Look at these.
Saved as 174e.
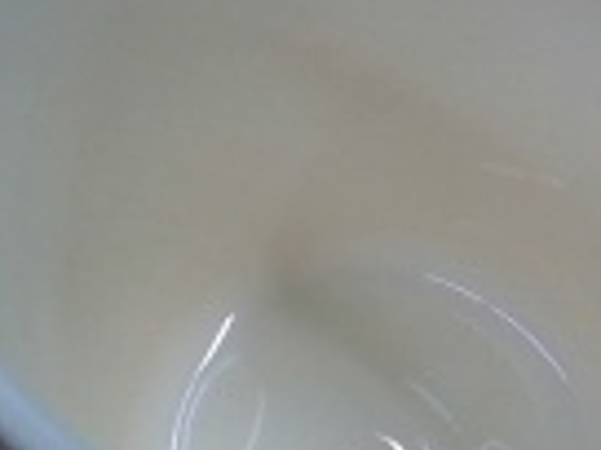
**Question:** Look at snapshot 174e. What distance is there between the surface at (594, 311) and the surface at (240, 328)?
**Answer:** Roughly 0.048 m

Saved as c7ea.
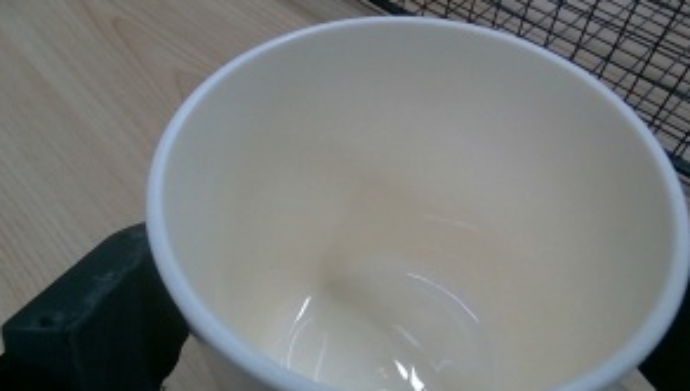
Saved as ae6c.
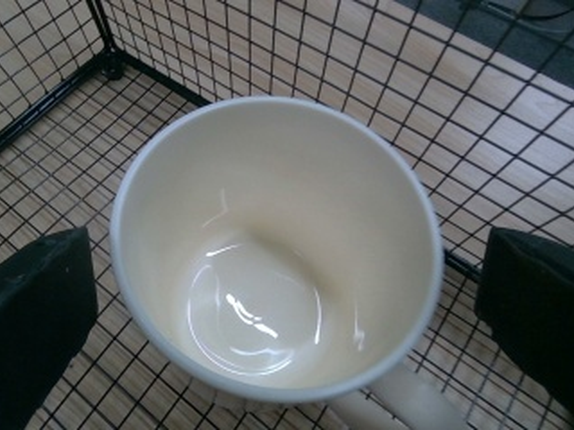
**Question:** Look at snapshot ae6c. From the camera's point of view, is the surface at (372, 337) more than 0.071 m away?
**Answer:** Yes

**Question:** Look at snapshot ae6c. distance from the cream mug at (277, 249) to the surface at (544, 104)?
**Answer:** Roughly 0.201 m

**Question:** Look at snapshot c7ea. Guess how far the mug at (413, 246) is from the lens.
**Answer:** Roughly 0.136 m

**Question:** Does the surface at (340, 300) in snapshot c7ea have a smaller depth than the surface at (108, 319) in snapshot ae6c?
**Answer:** Yes

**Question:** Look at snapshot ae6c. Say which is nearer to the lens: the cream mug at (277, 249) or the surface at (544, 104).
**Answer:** The cream mug at (277, 249)

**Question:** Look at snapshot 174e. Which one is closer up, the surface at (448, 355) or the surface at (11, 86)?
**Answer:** The surface at (11, 86)

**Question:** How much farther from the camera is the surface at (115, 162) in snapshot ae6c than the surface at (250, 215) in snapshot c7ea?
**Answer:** 0.115 m

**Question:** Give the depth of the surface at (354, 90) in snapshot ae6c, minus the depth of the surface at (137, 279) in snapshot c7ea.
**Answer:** 0.177 m

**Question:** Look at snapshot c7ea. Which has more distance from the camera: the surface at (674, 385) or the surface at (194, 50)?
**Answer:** The surface at (194, 50)

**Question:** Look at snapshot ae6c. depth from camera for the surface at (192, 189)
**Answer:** Roughly 0.133 m

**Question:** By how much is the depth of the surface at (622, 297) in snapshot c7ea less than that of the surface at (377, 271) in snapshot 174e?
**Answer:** 0.061 m

